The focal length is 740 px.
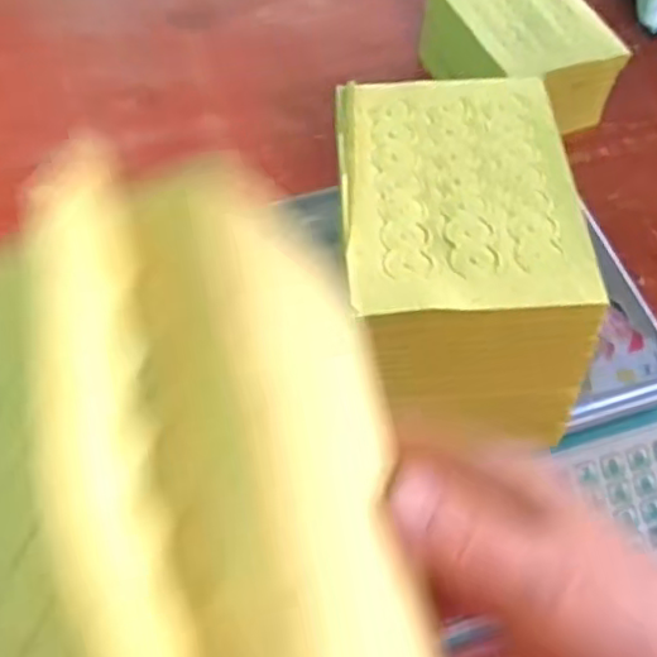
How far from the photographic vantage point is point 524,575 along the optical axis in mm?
207

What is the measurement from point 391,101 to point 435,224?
9.0 cm

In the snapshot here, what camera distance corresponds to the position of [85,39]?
0.838 metres

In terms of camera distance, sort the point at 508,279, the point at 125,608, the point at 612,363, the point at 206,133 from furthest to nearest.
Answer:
the point at 206,133
the point at 612,363
the point at 508,279
the point at 125,608

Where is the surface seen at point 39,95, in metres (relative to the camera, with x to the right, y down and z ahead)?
(-0.288, -0.233, 0.782)

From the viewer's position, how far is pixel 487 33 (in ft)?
2.161

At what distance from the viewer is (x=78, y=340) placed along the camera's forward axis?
152 mm

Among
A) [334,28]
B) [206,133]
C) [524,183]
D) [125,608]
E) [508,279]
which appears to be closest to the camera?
[125,608]

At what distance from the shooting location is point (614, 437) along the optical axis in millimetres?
447

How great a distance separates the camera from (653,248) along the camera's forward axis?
0.627 m

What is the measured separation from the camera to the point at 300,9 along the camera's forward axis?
83.4 cm

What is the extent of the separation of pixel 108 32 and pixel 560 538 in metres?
0.799

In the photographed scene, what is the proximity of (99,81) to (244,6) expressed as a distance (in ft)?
0.600

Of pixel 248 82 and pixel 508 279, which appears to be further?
pixel 248 82

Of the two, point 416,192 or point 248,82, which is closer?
point 416,192

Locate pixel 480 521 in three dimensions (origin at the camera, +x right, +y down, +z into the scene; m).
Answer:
(0.045, 0.057, 0.213)

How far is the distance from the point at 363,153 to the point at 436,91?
65 millimetres

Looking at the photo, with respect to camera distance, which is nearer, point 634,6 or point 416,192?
point 416,192

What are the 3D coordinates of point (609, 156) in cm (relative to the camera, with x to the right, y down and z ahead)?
(26.4, -16.1, 68.4)

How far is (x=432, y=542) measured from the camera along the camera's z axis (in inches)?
8.06

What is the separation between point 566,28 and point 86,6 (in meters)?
0.537

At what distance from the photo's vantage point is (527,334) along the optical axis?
339 mm

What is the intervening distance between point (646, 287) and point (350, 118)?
13.25 inches
